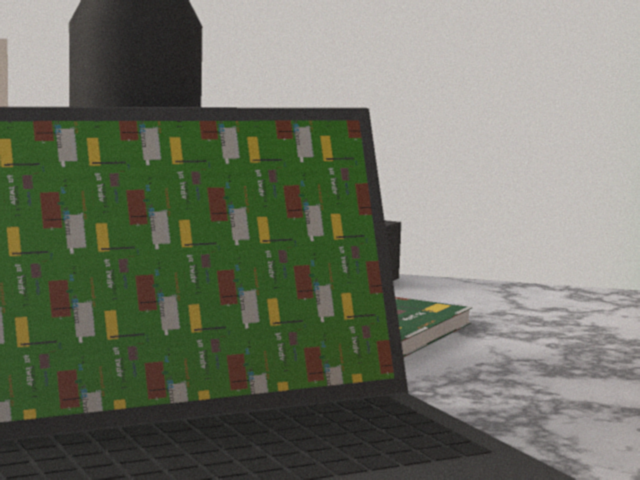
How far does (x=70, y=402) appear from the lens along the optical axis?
2.210 ft

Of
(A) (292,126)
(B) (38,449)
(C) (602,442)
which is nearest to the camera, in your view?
(B) (38,449)

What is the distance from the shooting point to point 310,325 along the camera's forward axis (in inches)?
29.39

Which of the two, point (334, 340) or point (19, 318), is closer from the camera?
point (19, 318)

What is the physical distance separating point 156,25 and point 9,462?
301 millimetres

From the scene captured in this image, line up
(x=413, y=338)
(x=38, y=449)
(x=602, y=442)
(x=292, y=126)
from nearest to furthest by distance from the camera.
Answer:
(x=38, y=449)
(x=602, y=442)
(x=292, y=126)
(x=413, y=338)

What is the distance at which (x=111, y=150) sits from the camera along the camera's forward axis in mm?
712

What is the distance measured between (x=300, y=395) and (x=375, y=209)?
0.130m

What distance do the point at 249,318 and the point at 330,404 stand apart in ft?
0.230

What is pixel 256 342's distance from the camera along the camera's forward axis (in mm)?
729

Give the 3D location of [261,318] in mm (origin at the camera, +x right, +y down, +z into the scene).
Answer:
(-35, 47, 733)

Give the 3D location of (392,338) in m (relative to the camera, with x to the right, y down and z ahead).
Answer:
(0.045, 0.061, 0.770)

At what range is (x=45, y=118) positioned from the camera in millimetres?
699

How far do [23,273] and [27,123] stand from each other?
8.6 centimetres

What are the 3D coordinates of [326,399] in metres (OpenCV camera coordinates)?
(0.004, 0.096, 0.742)

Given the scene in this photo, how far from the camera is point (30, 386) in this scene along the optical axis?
66.6 cm

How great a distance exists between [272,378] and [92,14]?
0.260 m

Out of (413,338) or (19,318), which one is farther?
(413,338)

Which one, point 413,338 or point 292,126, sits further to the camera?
point 413,338

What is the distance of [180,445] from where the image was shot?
0.652m

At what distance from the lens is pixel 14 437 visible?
0.658 meters

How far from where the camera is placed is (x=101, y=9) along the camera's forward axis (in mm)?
784

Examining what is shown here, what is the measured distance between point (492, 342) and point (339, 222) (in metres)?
0.237
